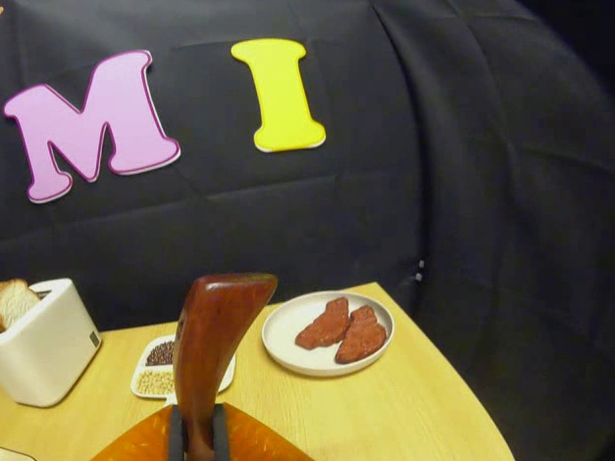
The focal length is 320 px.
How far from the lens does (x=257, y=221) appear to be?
676 millimetres

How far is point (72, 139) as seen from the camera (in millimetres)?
500

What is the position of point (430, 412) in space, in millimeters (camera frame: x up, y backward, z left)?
(-223, -298, -169)

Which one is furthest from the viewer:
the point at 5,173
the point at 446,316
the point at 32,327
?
the point at 446,316

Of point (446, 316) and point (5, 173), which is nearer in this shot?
point (5, 173)

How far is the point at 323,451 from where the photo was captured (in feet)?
0.86

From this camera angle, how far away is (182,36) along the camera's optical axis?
1.750 feet

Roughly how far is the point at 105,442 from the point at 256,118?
2.294ft

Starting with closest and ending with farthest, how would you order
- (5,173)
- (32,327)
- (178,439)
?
(178,439)
(32,327)
(5,173)

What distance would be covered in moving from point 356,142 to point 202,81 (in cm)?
36.6

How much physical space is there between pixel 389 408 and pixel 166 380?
0.31 metres

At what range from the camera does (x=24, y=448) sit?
194 mm

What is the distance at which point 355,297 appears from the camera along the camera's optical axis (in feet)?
1.77

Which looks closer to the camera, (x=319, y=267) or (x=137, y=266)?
(x=137, y=266)

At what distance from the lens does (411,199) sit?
79.7cm

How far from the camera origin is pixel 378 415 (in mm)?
307

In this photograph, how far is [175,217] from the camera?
0.61 m

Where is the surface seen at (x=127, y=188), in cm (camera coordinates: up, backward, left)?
(10.7, -56.5, 35.8)

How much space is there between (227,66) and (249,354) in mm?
634

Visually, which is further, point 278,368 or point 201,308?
point 278,368

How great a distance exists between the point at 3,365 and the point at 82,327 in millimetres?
179

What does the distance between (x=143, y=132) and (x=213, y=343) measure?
1.994 feet

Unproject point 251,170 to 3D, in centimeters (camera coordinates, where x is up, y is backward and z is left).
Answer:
(14.3, -64.6, 11.0)
